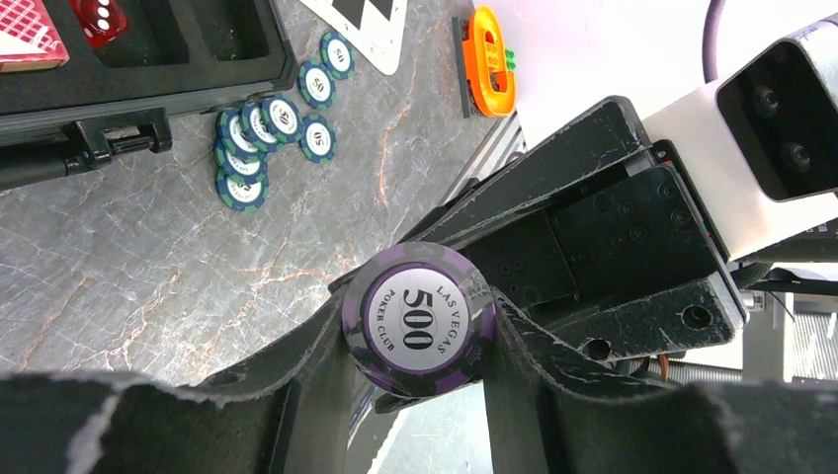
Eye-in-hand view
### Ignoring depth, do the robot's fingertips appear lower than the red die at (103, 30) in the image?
yes

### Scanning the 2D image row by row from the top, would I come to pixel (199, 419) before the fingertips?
no

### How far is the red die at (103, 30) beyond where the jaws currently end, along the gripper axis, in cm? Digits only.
10.3

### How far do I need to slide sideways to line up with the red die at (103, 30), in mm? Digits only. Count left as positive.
135

